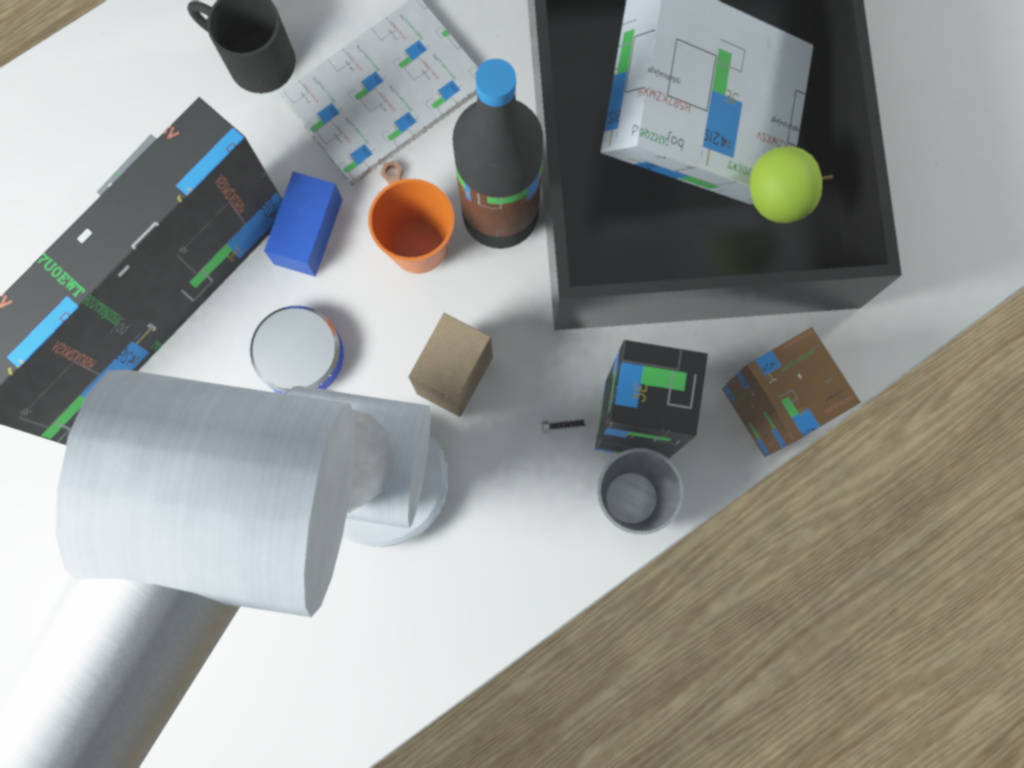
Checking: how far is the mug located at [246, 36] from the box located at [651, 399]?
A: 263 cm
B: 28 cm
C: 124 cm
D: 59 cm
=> D
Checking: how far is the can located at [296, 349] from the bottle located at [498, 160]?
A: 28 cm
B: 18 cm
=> A
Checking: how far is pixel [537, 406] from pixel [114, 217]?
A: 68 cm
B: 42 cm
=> B
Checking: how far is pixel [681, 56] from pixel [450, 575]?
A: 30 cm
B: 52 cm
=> B
